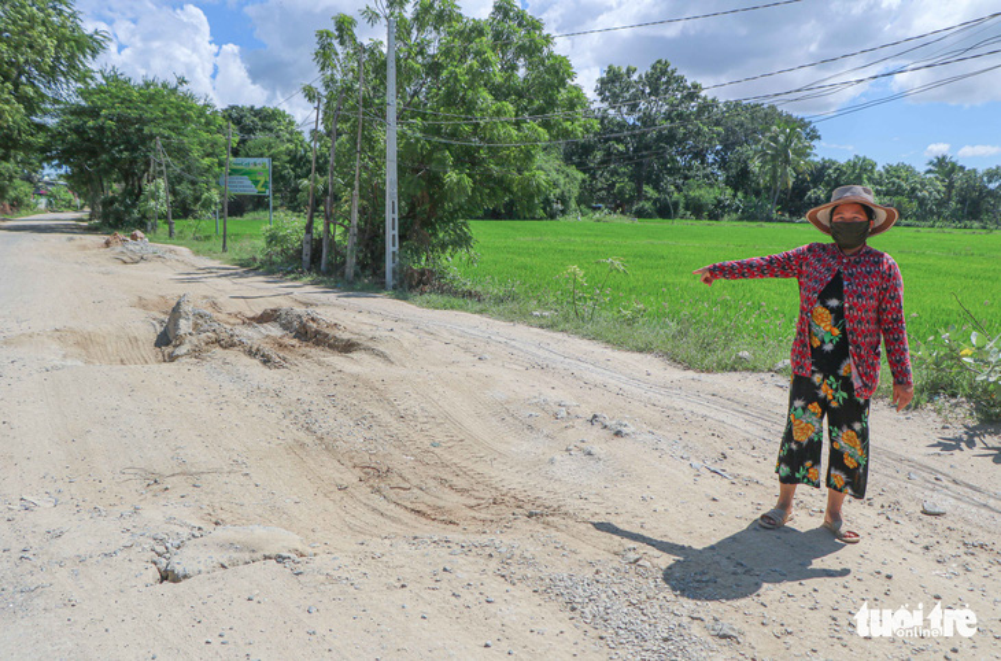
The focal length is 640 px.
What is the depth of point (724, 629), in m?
2.691
